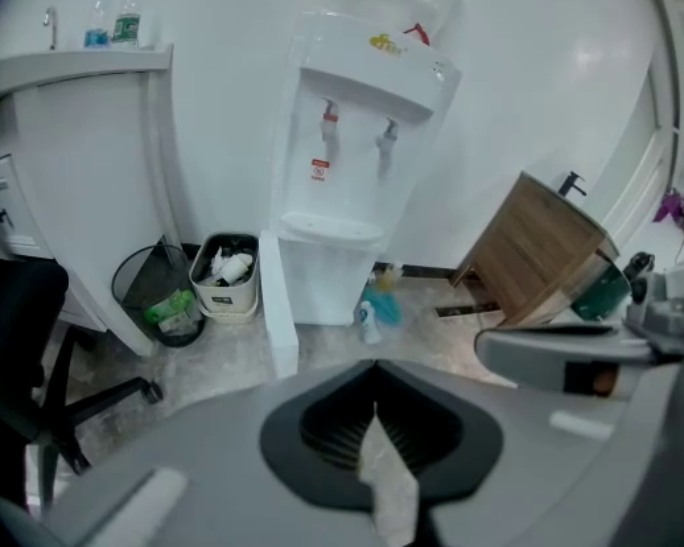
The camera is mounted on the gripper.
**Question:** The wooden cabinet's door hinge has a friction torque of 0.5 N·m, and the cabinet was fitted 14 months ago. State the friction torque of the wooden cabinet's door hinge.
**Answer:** The friction torque of the cabinet's door hinge is 0.5 N·m.

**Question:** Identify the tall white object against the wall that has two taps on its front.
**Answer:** It is a water dispenser.

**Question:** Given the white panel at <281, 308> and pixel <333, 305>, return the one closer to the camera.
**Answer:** In the comparison between the white panel at <281, 308> and pixel <333, 305>, the closer to the camera is the white panel at <281, 308>.

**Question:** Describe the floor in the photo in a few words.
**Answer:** Grey, marbled-looking floor

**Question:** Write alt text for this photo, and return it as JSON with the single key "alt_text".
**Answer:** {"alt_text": "Wide-angle view from above a gripper of a white-walled room with a water dispenser, two waste bins and a wooden cabinet."}

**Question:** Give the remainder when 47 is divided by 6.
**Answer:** The remainder is 5

